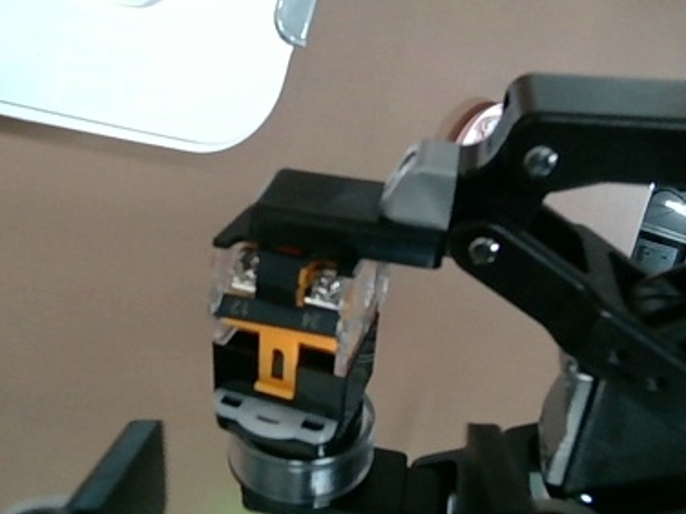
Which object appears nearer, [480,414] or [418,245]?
[418,245]

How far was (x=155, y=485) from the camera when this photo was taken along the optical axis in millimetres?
157

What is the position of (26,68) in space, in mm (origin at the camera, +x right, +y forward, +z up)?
(-163, 360, 97)

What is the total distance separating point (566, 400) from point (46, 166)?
1.573 feet

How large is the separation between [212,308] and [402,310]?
29.37 inches

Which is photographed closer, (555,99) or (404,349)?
(555,99)

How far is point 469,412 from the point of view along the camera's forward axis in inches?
42.90

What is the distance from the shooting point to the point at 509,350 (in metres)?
1.12

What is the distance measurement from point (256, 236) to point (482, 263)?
48 mm

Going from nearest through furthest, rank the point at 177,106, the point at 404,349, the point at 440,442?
1. the point at 177,106
2. the point at 404,349
3. the point at 440,442

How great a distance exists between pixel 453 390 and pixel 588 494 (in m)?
0.90

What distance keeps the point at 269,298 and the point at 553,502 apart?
70 millimetres

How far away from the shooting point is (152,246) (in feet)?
2.04

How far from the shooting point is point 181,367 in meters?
0.68

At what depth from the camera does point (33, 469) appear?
0.61 meters

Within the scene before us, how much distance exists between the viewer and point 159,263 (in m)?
0.63

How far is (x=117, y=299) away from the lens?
0.61m

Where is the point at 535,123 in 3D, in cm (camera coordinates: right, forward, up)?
(3.4, 12.2, 2.4)

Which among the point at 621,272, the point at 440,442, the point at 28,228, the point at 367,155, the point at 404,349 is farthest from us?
the point at 440,442

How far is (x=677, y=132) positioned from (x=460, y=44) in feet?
2.45

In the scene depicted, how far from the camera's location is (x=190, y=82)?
42.6 cm

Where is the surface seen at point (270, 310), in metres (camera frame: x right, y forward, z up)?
(-0.016, 0.156, -0.012)
